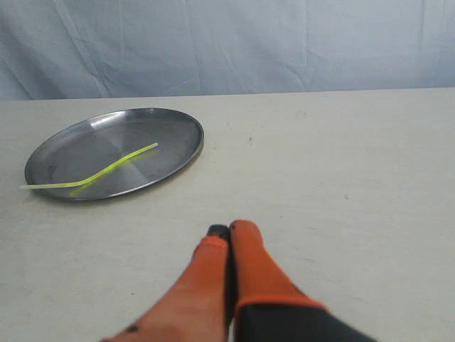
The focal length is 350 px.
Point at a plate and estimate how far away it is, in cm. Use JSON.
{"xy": [153, 128], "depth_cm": 60.8}
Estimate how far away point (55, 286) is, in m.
0.347
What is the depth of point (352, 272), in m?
0.327
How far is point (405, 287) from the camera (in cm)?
31.0
